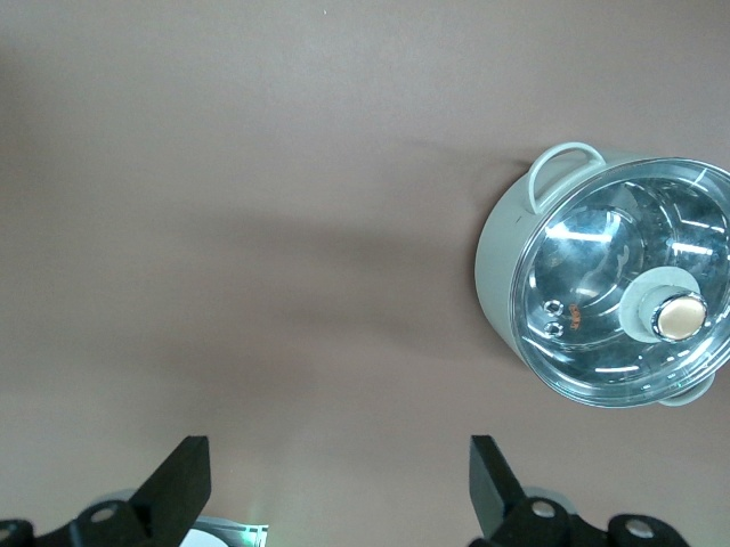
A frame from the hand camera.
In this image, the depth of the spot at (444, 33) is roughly 448 mm.
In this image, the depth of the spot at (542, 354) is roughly 432 mm.
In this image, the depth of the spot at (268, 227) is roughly 497 mm.
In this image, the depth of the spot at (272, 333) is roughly 534 mm.
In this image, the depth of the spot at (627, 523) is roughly 97 mm.
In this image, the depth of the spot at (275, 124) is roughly 465 mm.
